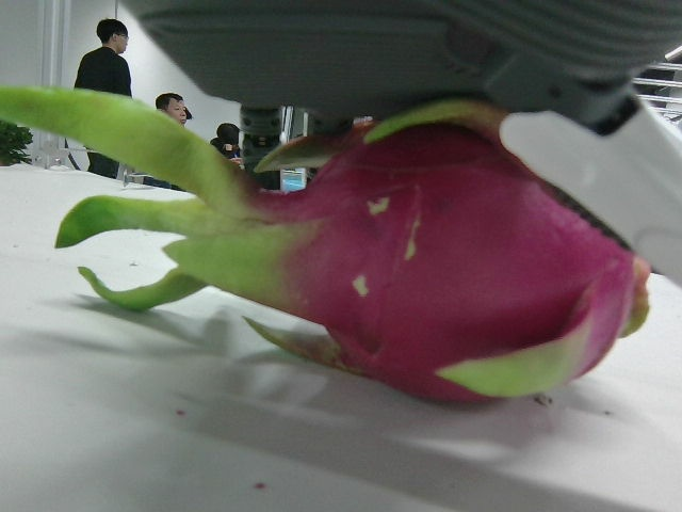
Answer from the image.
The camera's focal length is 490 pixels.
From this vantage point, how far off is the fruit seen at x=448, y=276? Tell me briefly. The fruit seen at x=448, y=276 appears at a camera distance of 4.8 inches.
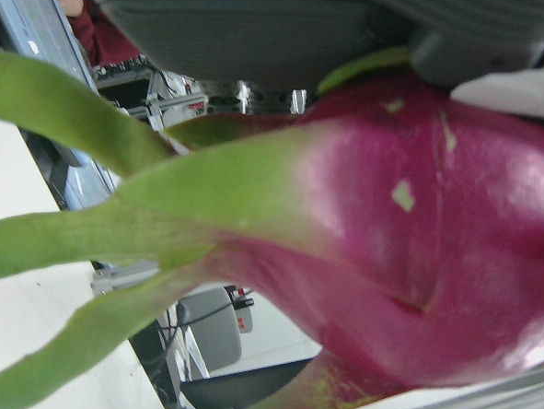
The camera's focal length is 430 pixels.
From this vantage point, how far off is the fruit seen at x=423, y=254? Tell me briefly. The fruit seen at x=423, y=254 appears at a camera distance of 3.1 inches.
